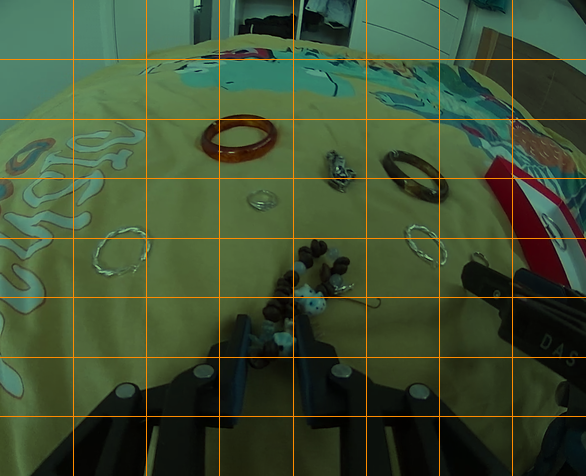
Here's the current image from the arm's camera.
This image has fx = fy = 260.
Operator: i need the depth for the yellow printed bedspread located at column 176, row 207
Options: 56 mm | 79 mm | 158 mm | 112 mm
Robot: 158 mm
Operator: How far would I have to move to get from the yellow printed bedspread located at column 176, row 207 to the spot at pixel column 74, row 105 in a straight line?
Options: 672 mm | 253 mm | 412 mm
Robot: 412 mm
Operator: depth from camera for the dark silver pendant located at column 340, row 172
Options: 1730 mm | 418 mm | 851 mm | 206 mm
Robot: 206 mm
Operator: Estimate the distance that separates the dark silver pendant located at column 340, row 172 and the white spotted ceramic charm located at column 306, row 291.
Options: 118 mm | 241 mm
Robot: 118 mm
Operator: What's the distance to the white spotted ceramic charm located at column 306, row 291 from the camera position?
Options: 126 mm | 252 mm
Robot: 126 mm
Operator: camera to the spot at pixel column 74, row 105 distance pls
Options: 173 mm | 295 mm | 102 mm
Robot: 295 mm
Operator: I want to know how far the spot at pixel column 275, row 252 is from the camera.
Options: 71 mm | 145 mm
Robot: 145 mm
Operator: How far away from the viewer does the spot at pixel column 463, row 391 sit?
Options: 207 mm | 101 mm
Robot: 101 mm
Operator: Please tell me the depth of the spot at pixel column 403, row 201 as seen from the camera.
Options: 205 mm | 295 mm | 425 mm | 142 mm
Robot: 205 mm
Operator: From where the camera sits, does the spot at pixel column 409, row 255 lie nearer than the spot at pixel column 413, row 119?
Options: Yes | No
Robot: Yes
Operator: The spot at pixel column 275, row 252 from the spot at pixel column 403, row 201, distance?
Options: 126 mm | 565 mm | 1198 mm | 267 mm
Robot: 126 mm
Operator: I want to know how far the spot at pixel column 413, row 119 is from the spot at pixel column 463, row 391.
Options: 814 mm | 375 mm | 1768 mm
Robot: 375 mm
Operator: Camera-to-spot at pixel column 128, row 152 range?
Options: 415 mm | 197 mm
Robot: 197 mm
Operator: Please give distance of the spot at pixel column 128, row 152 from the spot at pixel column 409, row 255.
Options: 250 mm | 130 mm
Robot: 250 mm
